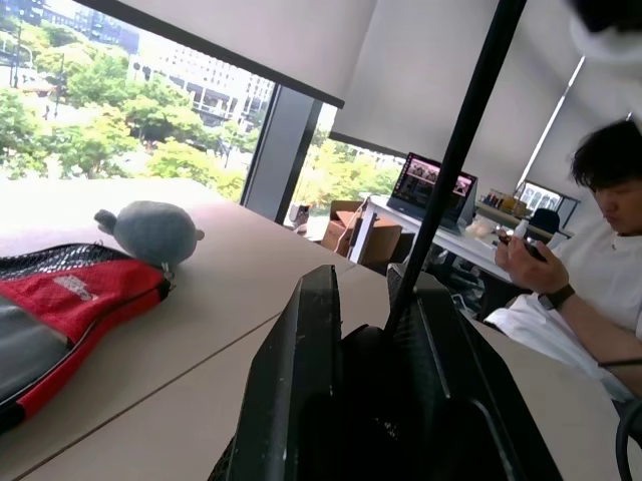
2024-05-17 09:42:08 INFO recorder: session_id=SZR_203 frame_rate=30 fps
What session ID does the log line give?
SZR_203
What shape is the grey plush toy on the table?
It is a plump, rounded oval with small parts sticking out at the ends.
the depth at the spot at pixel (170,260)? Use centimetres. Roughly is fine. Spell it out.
forty centimetres
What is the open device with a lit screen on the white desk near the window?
A laptop
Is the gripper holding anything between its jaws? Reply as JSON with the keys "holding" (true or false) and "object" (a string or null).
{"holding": false, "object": null}
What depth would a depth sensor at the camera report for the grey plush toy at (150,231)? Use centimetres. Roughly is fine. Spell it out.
thirty-nine centimetres
